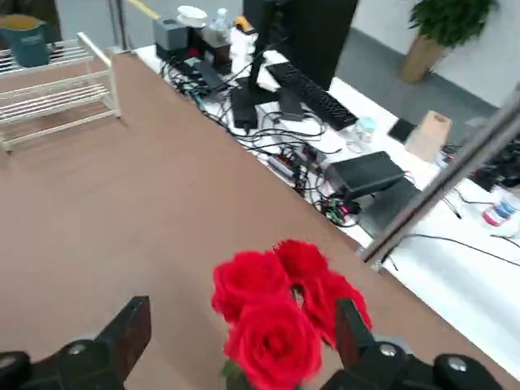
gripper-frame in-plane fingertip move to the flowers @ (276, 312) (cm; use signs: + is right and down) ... [+2.1, +8.5]
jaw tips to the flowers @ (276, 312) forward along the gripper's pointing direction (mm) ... 155
